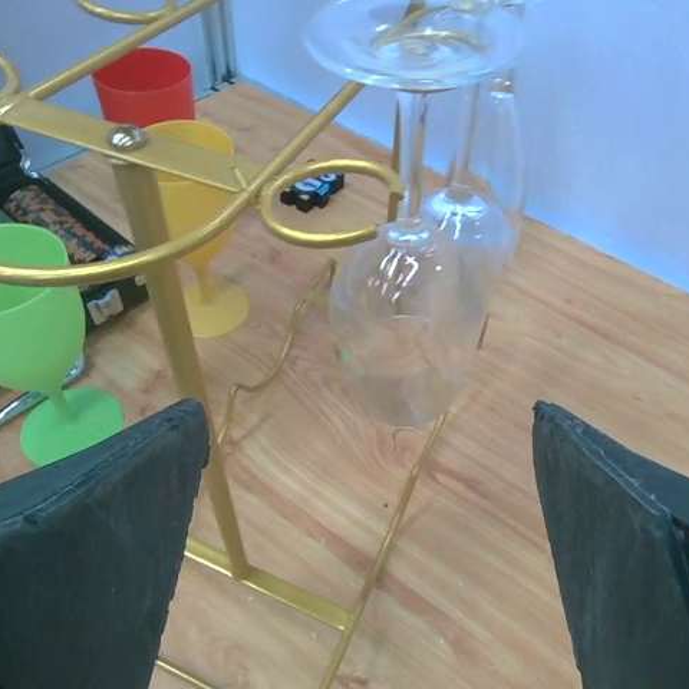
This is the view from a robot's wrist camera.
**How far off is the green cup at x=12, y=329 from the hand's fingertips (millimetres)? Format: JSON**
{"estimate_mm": 285}

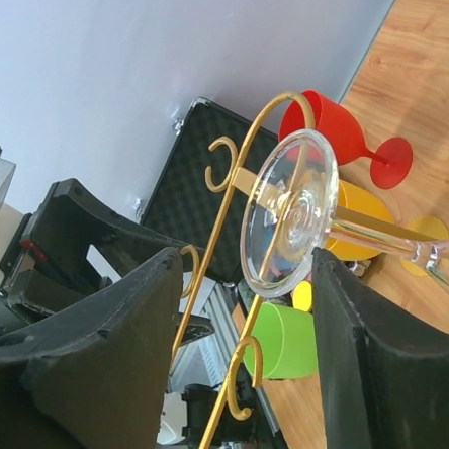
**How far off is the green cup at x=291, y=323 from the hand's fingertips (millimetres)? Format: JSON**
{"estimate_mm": 340}

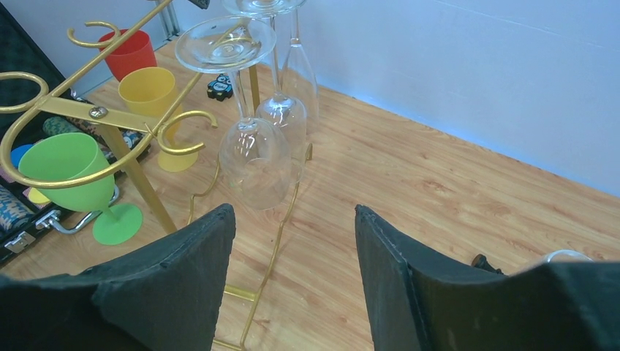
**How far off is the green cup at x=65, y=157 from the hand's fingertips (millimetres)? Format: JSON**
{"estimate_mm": 406}

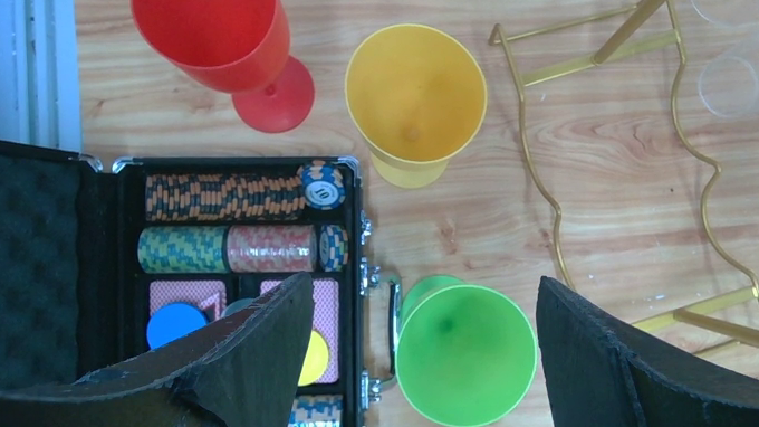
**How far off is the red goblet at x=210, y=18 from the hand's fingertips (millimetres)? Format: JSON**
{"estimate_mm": 285}

